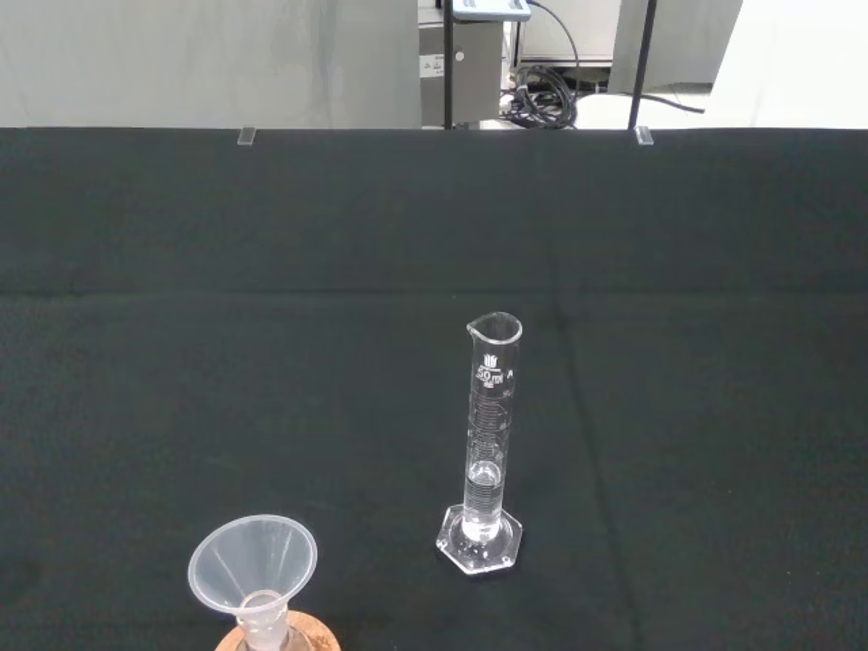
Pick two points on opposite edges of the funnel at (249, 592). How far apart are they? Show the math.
Real size: about 5.2 cm
Opposite edges: (202, 603), (308, 579)
Apparent size = sqrt((308 - 202)^2 + (603 - 579)^2) = 109 px
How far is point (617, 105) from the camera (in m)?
2.384
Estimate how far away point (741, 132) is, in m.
1.070
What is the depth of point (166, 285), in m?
0.799
